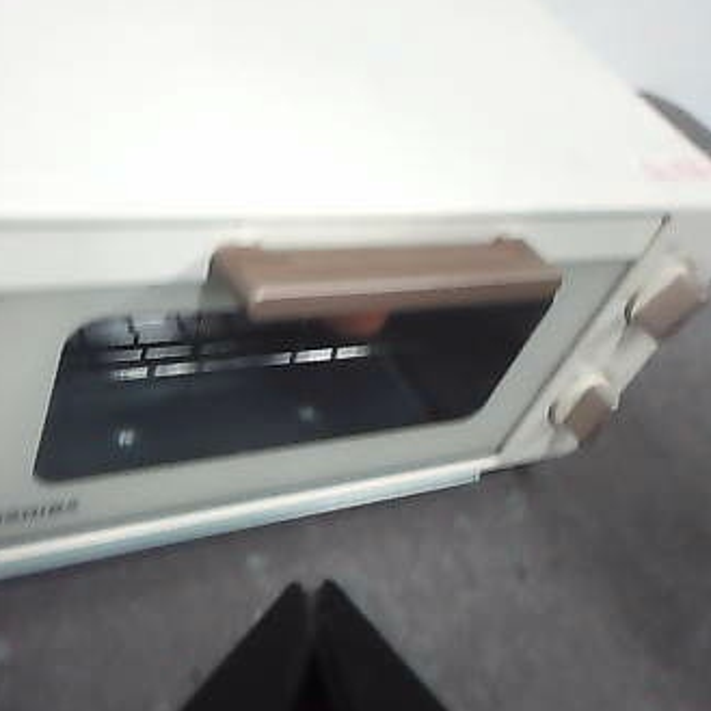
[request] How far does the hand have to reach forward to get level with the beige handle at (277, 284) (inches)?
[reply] Around 7.5 in to go.
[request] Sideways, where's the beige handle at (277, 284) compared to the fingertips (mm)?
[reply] For the beige handle at (277, 284): 13 mm to the left.
